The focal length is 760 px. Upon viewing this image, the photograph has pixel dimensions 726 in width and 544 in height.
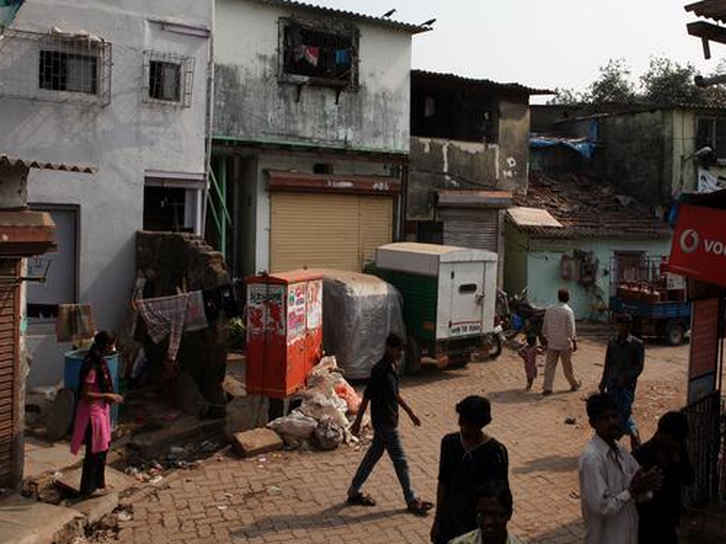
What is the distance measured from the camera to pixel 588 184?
26476 millimetres

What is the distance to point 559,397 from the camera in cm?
1299

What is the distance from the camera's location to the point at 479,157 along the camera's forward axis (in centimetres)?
2060

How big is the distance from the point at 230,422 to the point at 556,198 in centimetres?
1728

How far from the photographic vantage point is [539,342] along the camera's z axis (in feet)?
55.7

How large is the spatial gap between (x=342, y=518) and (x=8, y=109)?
829cm

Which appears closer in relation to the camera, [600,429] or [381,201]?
[600,429]

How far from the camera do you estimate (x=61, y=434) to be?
371 inches

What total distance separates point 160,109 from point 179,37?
136 centimetres

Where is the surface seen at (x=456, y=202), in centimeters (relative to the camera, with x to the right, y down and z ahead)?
(243, -181, 1985)

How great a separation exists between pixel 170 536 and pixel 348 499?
5.87 ft

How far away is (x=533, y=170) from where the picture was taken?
2683 cm

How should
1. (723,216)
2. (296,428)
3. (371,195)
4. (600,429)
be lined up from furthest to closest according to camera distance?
(371,195) > (296,428) > (723,216) > (600,429)

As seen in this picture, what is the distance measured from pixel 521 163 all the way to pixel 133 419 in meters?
14.7

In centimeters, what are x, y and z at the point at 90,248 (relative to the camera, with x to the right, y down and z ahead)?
(-441, -39, 1237)

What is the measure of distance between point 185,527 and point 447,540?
3234 millimetres

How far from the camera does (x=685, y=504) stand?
23.6 ft

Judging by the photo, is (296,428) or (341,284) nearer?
(296,428)

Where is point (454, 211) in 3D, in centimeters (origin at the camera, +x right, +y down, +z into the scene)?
(242, -160, 2010)

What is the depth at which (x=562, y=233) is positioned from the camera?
71.0 ft

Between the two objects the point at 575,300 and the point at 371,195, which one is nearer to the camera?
the point at 371,195

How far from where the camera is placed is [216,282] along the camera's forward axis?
10.6 metres

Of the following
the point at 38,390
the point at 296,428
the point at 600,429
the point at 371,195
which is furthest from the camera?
the point at 371,195
